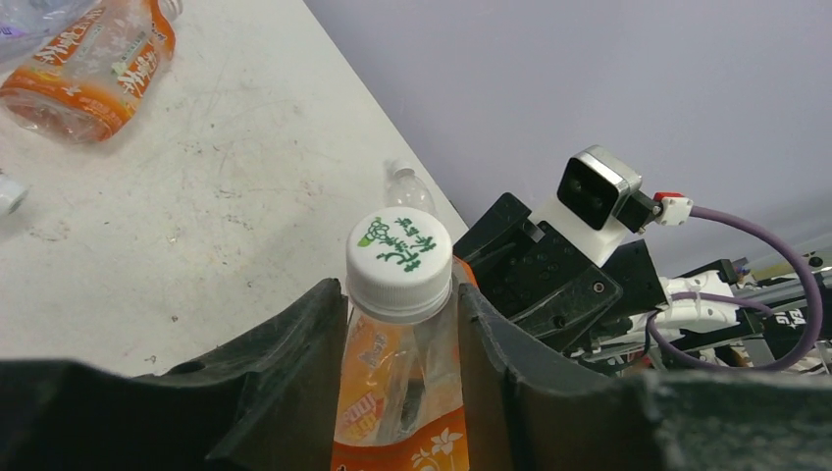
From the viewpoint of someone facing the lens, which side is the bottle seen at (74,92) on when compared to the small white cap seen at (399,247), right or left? right
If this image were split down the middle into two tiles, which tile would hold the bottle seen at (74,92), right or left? left
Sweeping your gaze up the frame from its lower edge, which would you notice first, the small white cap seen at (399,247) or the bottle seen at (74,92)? the small white cap
